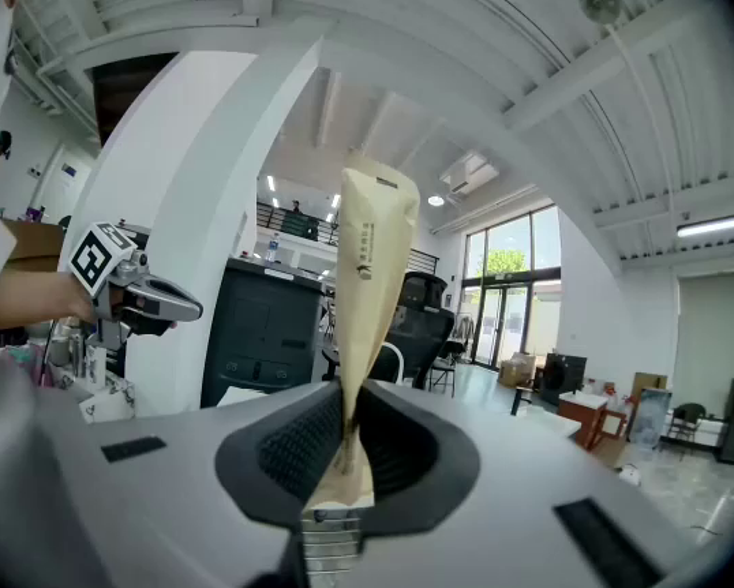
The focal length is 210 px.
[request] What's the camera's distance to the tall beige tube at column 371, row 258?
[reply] Roughly 0.11 meters
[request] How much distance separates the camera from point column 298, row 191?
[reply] Roughly 5.84 meters
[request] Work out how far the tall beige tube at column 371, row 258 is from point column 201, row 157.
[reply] Roughly 0.81 meters
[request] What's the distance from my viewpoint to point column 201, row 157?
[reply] Roughly 0.49 meters
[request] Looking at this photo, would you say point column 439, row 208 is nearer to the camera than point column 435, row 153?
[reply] No
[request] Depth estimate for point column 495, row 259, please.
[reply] Roughly 5.56 meters
